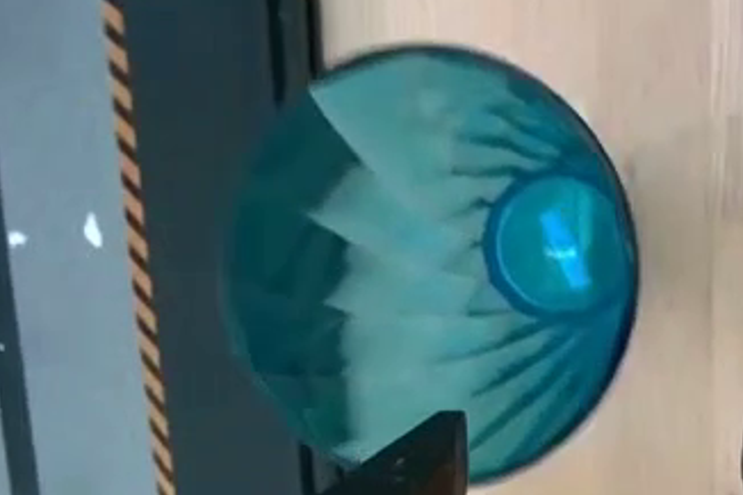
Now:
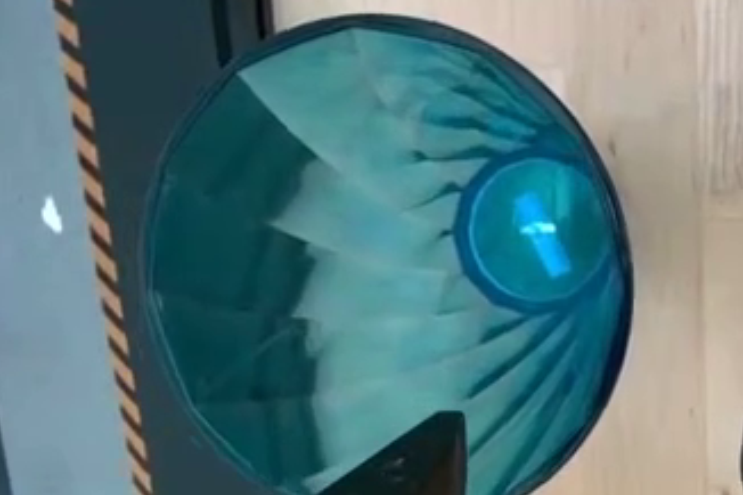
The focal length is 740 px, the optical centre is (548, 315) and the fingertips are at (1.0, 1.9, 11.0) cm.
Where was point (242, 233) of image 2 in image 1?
[302, 233]
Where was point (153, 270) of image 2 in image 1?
[229, 257]
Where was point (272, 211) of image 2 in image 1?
[328, 214]
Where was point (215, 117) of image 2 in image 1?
[287, 134]
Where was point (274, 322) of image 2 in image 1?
[322, 315]
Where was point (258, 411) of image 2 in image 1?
[309, 389]
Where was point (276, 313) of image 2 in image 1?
[328, 304]
